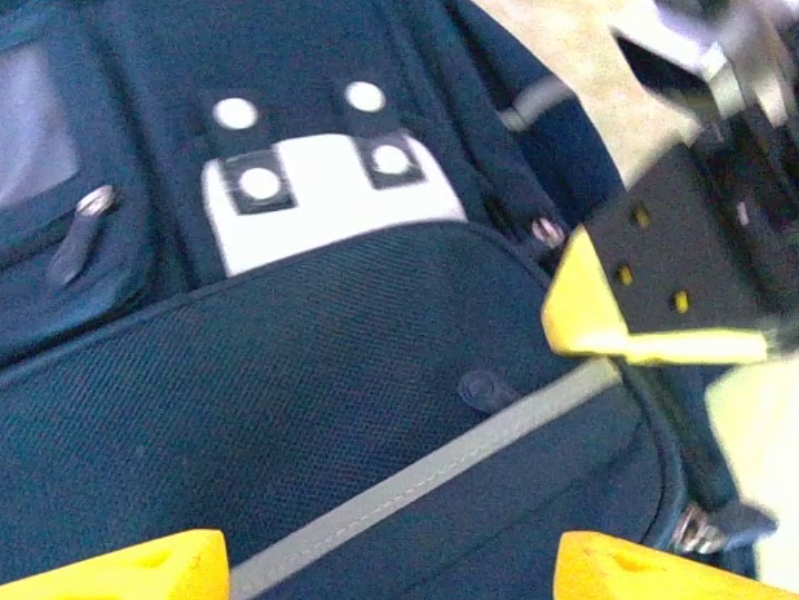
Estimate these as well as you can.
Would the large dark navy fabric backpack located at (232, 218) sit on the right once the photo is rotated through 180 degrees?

Yes

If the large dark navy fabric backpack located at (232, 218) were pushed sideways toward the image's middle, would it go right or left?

Right

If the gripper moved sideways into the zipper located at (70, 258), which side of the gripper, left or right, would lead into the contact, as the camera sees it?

Left

